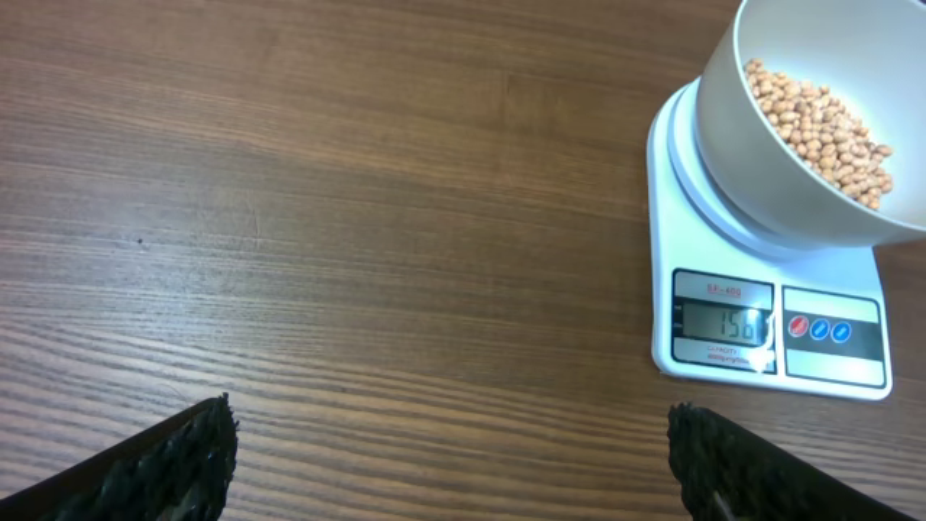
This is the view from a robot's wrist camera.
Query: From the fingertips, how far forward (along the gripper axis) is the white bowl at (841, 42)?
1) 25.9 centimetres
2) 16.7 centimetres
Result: 1)
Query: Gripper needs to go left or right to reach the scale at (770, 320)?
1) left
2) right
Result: 2)
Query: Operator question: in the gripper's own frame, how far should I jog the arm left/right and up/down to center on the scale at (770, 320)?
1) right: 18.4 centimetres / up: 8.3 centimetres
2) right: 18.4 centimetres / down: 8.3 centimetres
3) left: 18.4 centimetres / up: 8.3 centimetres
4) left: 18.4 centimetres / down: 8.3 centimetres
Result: 2)
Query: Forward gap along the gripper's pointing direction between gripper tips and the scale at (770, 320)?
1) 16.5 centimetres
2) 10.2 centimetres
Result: 1)
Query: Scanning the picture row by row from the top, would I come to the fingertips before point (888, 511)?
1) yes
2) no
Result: 1)
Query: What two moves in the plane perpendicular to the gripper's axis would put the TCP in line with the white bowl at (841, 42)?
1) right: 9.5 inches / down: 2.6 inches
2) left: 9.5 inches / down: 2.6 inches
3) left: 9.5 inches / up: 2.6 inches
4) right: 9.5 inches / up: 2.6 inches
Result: 4)
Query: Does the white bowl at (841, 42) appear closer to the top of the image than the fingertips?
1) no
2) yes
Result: 2)
